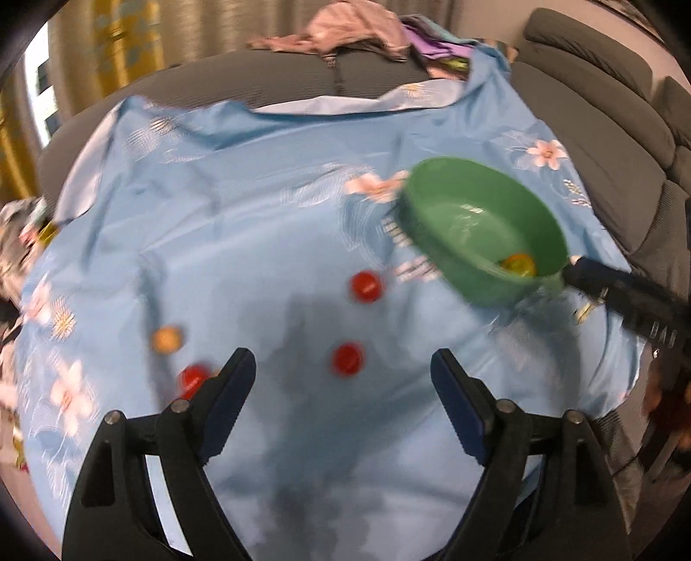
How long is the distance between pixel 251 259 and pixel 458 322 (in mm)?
222

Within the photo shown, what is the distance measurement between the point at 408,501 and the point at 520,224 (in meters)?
0.361

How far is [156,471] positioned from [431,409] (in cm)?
24.1

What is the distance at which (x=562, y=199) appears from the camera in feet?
1.450

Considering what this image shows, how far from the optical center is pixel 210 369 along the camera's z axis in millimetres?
207

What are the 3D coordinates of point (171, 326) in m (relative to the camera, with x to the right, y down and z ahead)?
(-0.179, 0.045, 0.226)

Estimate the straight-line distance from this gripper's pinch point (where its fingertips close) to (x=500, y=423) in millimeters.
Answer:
83

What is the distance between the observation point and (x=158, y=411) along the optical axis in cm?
15.1

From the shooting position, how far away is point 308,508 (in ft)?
0.446

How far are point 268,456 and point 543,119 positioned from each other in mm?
940

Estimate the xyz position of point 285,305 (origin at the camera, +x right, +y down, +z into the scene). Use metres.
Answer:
(-0.059, 0.022, 0.252)

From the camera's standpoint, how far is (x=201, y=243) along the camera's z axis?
27.6 centimetres

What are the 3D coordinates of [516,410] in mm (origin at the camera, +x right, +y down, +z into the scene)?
(53, 40, 63)

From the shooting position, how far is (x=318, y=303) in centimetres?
25.6

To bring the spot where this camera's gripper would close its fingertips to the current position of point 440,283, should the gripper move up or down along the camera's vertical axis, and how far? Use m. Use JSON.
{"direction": "up", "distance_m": 0.034}

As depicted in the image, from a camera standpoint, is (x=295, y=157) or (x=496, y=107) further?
(x=496, y=107)

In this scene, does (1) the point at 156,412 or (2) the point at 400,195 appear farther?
(2) the point at 400,195

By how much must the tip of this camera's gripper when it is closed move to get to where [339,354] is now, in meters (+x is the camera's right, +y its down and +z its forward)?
(-0.006, 0.023, 0.076)

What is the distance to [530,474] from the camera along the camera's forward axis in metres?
0.150

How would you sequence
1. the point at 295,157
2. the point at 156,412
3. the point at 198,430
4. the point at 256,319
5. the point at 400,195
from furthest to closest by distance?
the point at 295,157, the point at 400,195, the point at 256,319, the point at 156,412, the point at 198,430

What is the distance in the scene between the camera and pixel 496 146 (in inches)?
21.50

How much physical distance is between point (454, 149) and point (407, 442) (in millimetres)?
578

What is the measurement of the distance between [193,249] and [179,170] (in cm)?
24.1

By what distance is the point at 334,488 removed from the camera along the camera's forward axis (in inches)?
5.77

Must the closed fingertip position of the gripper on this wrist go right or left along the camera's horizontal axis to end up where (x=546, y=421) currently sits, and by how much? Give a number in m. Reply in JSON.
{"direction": "right", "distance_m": 0.065}

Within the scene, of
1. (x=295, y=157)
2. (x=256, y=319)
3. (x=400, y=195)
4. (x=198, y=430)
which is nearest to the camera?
(x=198, y=430)

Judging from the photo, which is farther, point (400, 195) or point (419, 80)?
point (419, 80)
